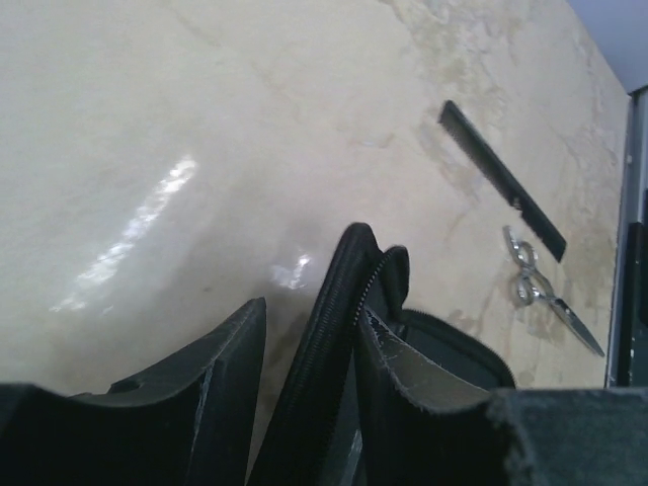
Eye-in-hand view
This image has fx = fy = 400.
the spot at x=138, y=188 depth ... 172 millimetres
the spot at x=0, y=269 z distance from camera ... 140 millimetres
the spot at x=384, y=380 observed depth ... 78 millimetres
